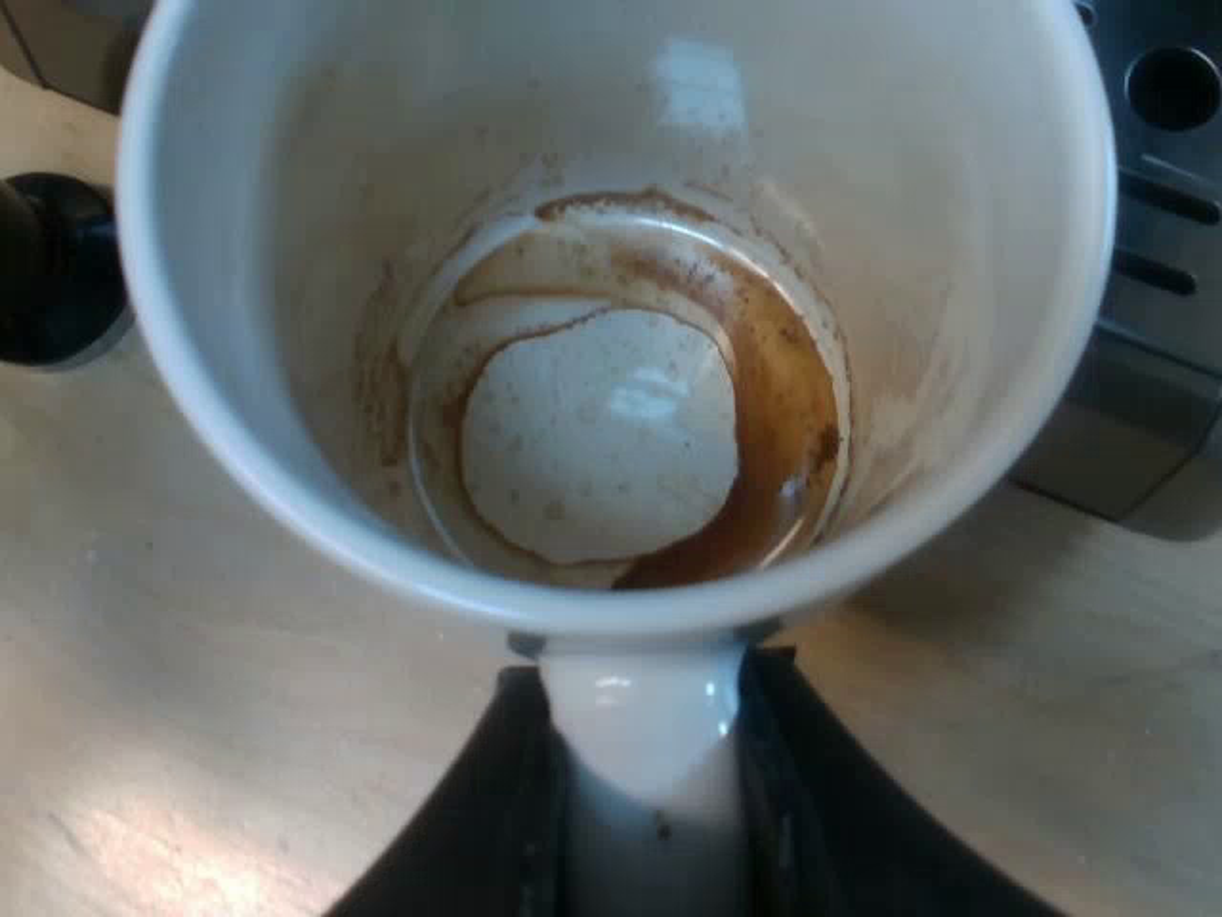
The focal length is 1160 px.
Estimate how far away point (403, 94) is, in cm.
13.2
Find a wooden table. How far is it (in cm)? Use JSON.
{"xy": [230, 726], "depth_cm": 28.0}
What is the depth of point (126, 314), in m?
0.298
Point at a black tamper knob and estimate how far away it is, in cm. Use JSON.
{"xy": [48, 268], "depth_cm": 28.5}
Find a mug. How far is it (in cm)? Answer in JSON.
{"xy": [287, 383], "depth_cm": 11.9}
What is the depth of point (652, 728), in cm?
9.7
